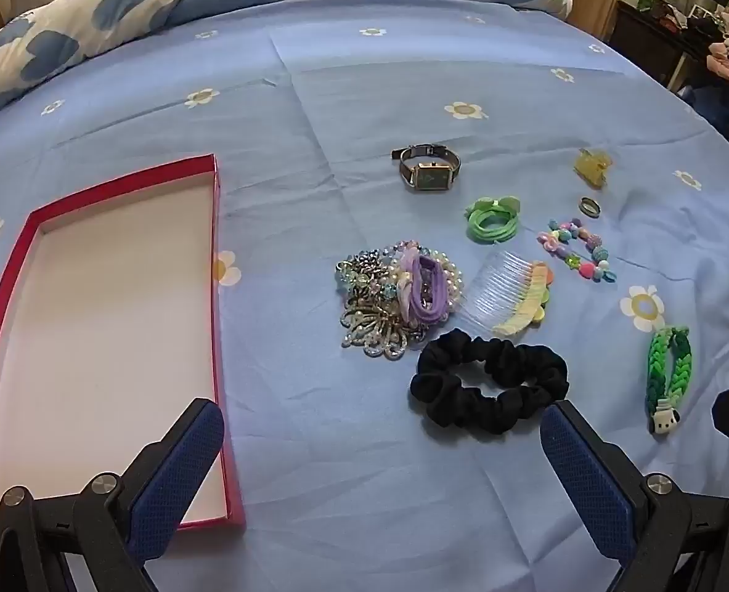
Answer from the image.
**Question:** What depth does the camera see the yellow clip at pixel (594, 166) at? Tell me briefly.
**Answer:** Roughly 33.3 cm from the viewpoint.

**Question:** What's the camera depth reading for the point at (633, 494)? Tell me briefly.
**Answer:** Roughly 5.8 cm.

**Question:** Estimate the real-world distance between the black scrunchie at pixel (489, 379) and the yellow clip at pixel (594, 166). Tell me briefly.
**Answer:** About 27.9 cm apart.

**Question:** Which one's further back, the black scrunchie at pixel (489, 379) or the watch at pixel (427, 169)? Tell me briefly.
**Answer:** The watch is further away.

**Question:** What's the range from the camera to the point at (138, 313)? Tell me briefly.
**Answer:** Somewhere near 23.7 cm.

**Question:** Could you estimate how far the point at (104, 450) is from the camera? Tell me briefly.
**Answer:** Somewhere near 17.6 cm.

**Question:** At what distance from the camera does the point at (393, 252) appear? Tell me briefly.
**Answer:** Maybe 27.0 cm.

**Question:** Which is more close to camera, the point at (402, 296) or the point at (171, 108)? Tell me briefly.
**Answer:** The point at (402, 296), it seems.

